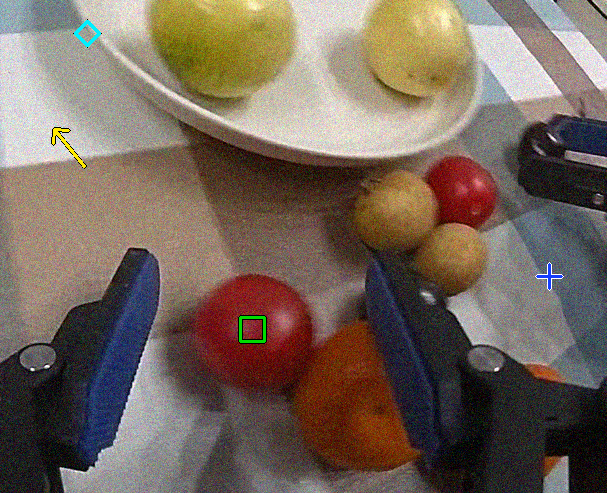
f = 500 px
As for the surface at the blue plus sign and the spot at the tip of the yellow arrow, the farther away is the surface at the blue plus sign.
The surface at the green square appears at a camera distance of 15.0 cm.
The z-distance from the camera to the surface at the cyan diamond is 22.2 cm.
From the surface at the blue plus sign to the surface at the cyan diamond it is 29.2 cm.
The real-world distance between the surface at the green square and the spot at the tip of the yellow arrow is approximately 12.6 cm.
